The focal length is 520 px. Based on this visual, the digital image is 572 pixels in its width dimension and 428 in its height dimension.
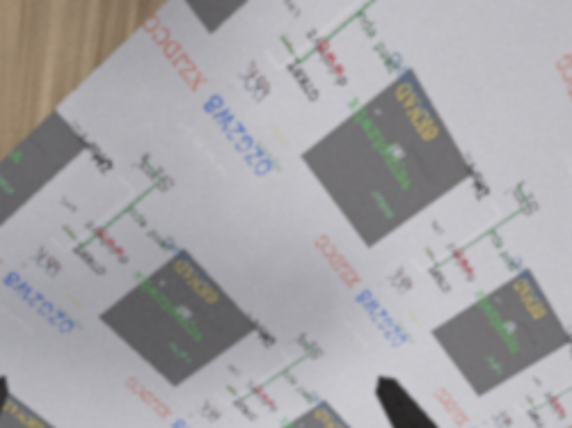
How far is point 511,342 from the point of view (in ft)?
0.65

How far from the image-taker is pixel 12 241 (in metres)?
0.14

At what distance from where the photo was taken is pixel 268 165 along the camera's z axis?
6.06 inches

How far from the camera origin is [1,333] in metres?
0.15

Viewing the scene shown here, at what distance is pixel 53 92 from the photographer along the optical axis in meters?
0.13

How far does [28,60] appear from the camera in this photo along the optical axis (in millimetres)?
128

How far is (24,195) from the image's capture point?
138 millimetres

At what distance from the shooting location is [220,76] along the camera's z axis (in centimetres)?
14.2

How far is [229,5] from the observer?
0.14 m
